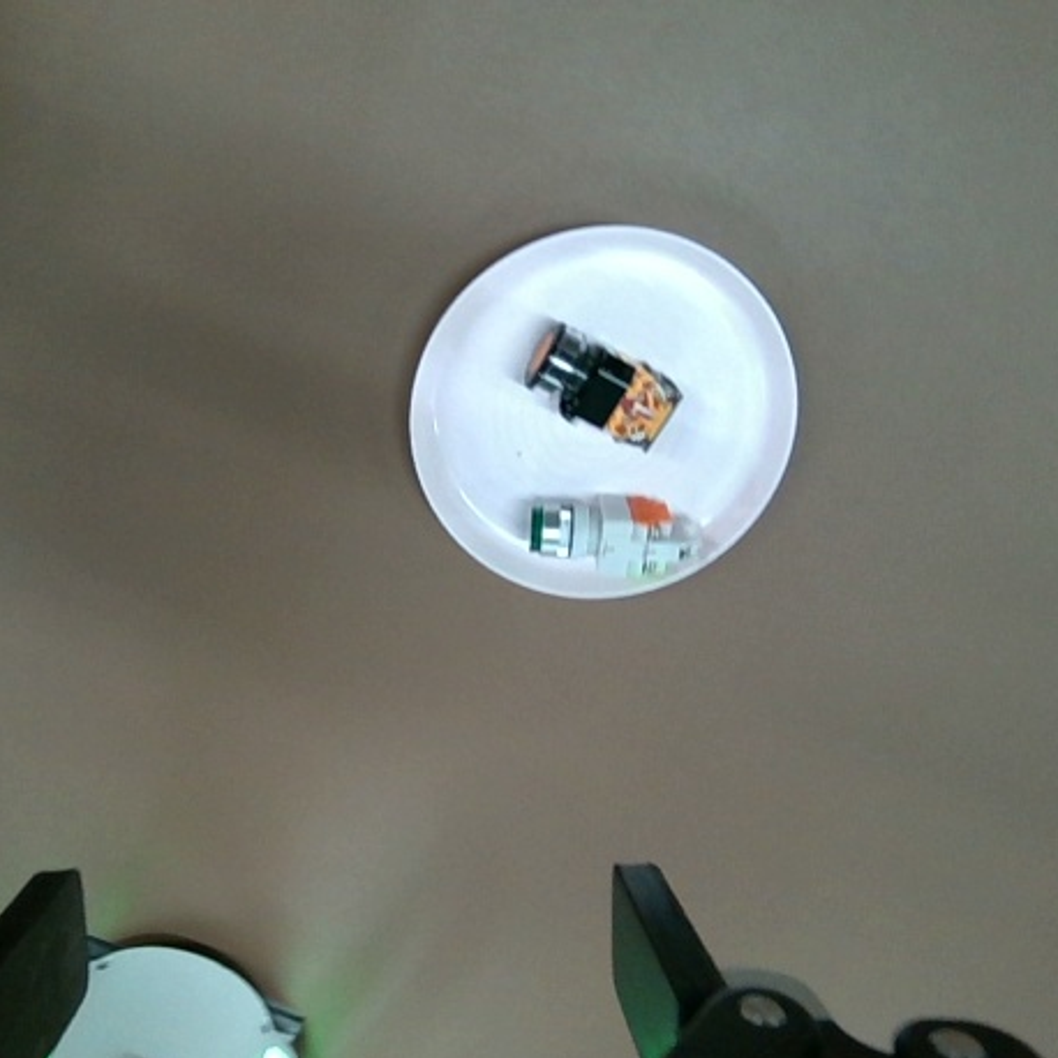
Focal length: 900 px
1. Set the gripper width for the white plate @ (661, 299): how wide is it? I need it in inches. Just the number.
7.3
